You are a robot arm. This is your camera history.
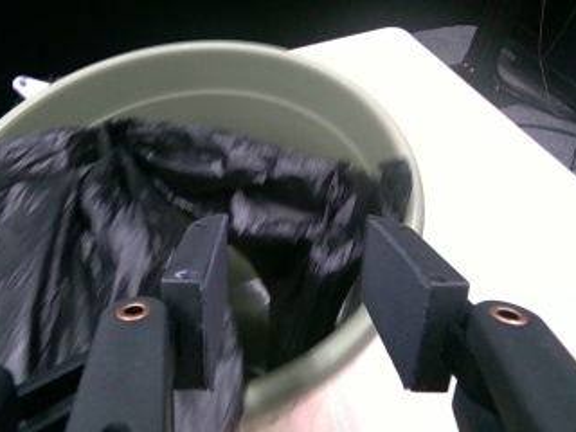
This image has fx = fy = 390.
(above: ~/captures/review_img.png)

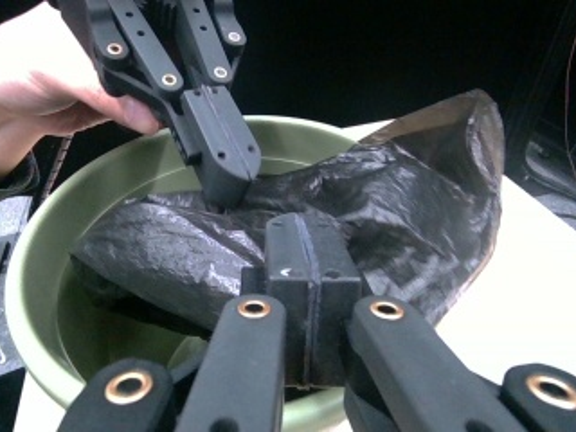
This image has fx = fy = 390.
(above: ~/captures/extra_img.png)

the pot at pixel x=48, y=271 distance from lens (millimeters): 195
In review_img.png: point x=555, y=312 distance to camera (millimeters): 343
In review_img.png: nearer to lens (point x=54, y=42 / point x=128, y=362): point x=128, y=362
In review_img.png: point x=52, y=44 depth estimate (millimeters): 1035
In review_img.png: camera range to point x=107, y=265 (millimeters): 140
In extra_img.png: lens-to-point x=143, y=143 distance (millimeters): 258
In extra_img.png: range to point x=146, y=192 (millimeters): 270
